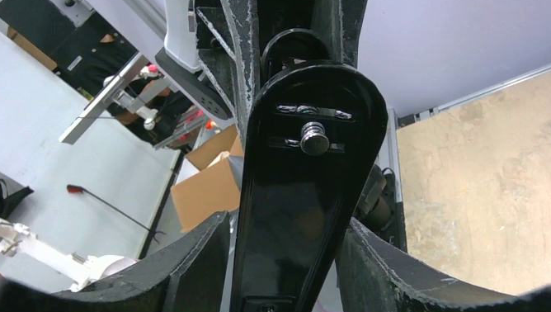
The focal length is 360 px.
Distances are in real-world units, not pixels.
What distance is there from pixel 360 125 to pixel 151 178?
10.260 feet

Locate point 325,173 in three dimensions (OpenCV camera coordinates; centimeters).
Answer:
(1.4, 0.5, 10.1)

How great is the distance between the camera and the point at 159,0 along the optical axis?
70.4 centimetres

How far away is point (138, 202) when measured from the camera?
2.863 meters

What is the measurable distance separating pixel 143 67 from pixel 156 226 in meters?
1.938

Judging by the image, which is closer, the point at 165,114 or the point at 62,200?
the point at 165,114

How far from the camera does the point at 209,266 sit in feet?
0.344

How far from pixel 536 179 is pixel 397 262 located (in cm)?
56.9

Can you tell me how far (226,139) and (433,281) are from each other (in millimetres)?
987

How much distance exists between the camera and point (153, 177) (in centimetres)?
304.4

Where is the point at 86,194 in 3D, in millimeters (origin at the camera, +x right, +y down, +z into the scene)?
(-1360, 277, 2574)

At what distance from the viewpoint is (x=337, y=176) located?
0.101m

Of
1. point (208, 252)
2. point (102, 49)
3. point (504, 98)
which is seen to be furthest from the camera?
point (102, 49)

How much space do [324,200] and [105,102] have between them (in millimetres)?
1236

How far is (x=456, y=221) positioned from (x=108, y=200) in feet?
8.637

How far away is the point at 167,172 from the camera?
317.6 cm

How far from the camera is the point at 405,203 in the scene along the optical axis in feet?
2.118

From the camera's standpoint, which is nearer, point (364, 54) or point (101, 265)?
point (364, 54)

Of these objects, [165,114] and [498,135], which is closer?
[498,135]

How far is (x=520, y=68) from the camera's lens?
0.693m

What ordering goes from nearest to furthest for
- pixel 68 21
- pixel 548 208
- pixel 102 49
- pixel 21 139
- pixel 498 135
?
pixel 548 208
pixel 498 135
pixel 68 21
pixel 102 49
pixel 21 139

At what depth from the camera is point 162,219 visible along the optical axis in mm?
2886

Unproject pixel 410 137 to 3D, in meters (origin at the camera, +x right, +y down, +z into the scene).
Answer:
(0.280, -0.038, 0.740)
